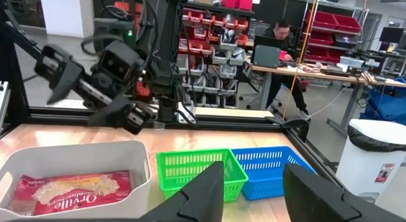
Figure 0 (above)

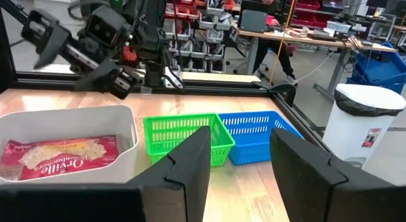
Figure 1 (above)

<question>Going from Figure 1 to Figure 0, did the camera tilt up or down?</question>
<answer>Up.</answer>
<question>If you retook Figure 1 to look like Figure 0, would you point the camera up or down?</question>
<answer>Up.</answer>
